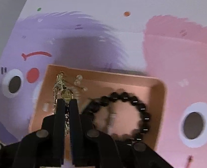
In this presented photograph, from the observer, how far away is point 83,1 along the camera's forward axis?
0.312 m

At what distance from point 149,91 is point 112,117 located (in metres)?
0.069

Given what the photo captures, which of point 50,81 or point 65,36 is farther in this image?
point 65,36

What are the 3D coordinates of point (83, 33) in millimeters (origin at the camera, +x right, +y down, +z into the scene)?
(-37, -99, 287)

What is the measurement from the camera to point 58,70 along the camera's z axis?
236 millimetres

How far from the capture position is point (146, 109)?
0.728ft

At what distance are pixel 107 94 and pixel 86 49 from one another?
0.310ft

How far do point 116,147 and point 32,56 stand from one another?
0.290 metres

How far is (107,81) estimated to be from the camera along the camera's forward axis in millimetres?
241

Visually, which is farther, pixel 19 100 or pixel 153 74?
pixel 19 100

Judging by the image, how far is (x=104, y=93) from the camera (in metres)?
0.243

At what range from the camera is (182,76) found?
0.741 feet

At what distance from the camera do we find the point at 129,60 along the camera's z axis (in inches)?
9.98

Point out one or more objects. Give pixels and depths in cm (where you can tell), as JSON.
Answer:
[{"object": "tray", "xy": [157, 91], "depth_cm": 21.2}, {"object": "black bracelet", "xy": [117, 115]}, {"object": "gold ornate hair comb", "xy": [62, 88]}]

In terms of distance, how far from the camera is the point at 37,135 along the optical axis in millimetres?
75

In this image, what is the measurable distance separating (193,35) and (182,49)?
0.133 feet

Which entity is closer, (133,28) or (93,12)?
(133,28)

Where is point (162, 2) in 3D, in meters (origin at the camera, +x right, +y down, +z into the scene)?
(0.133, -0.160, 0.268)
